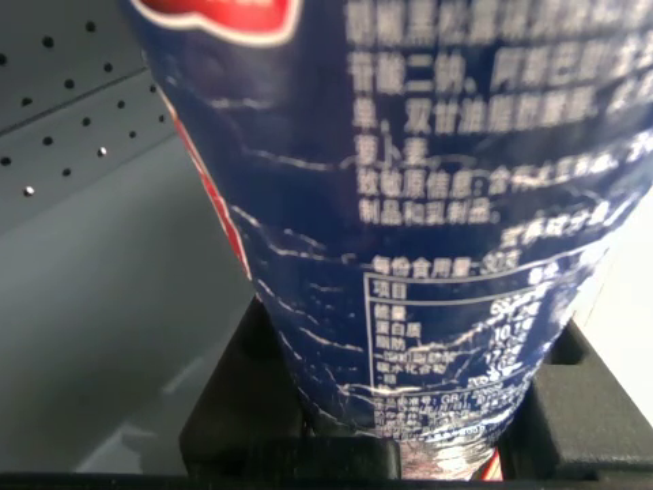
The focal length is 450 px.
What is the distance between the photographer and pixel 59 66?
259 mm

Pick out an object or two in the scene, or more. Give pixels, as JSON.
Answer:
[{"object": "held can", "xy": [441, 272]}]

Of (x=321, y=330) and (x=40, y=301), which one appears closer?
(x=321, y=330)

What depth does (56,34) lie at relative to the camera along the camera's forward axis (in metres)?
0.250

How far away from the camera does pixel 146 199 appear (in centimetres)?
32.0

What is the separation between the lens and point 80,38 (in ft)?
0.856

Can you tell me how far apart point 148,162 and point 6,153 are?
0.289 ft

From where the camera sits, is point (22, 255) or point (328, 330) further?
point (22, 255)

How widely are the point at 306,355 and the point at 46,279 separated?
0.279 metres

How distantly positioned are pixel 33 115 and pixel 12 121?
0.036 ft

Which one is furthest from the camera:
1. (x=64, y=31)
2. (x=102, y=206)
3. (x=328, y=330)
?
(x=102, y=206)

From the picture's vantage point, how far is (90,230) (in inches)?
11.84

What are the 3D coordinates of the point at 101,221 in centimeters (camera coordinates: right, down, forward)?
(-14.8, -1.5, 30.5)

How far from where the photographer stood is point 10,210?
27.8cm

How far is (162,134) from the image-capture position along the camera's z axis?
33.8 cm

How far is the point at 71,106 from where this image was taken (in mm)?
275

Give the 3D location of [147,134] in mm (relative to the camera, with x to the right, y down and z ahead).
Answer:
(-126, -79, 327)

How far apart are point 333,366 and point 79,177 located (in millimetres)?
297
